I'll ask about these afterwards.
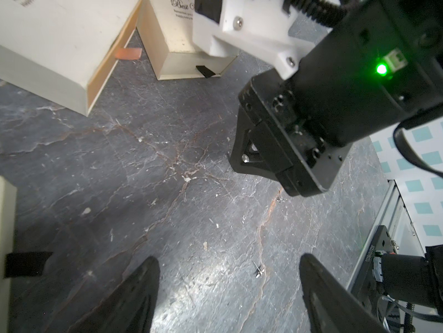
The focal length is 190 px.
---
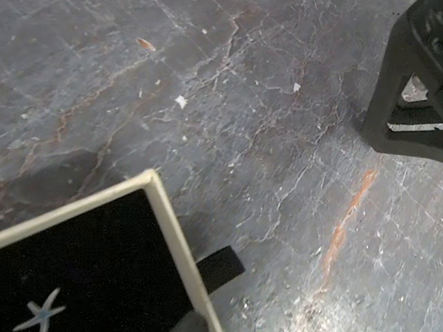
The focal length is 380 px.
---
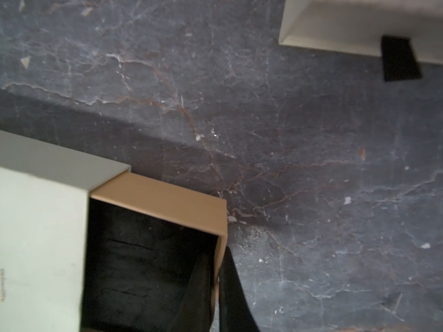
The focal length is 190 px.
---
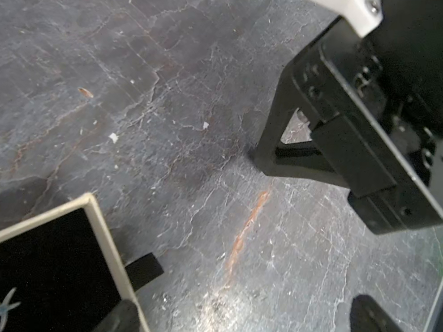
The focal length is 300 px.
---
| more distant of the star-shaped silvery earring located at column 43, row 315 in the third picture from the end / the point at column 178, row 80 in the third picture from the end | point at column 178, row 80 in the third picture from the end |
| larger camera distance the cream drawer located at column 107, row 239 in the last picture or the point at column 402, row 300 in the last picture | point at column 402, row 300 in the last picture |
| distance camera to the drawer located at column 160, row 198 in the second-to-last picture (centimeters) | 9.1 |
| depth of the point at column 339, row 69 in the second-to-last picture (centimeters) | 9.2 |
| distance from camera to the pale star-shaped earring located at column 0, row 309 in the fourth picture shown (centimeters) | 10.6 |
